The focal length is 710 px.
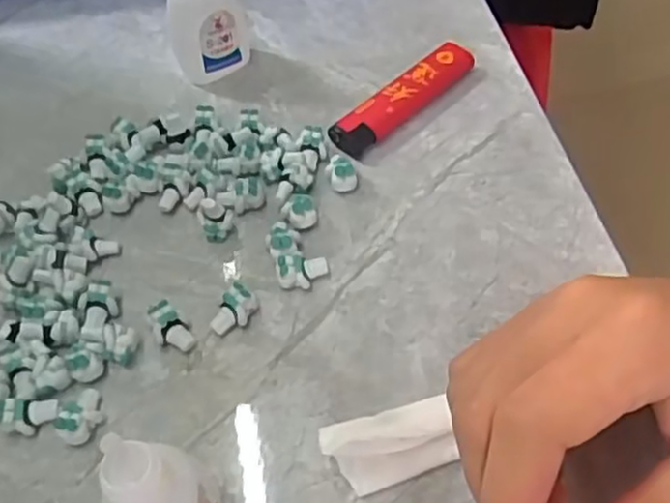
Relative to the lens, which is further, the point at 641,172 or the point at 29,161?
the point at 641,172

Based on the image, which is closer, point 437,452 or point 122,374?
point 437,452

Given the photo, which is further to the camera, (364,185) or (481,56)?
(481,56)

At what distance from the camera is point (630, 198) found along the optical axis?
1528mm

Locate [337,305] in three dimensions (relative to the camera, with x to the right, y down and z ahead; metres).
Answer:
(0.001, 0.020, 0.264)

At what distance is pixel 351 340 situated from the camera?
10.02 inches

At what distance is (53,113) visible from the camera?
333mm

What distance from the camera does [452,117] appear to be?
316 mm

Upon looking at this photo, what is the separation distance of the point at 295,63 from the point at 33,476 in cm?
21.6

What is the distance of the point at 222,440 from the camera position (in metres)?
0.24

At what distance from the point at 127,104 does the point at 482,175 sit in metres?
0.17

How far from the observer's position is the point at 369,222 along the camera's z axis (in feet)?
0.94

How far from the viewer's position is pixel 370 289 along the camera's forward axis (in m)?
0.27

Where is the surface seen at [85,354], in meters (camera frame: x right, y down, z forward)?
(-0.086, 0.036, 0.246)

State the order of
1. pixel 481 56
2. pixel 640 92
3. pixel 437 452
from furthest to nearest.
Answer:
1. pixel 640 92
2. pixel 481 56
3. pixel 437 452

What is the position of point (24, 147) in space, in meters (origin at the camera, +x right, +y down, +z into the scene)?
(-0.141, -0.047, 0.324)

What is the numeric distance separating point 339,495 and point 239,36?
0.712 ft

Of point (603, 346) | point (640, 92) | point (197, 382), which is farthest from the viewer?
point (640, 92)

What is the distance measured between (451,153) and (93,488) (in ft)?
0.62

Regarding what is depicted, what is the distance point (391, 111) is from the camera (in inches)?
12.13

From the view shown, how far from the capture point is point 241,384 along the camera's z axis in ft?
0.81

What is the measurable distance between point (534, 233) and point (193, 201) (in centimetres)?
13.8

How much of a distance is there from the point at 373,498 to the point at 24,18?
0.32m
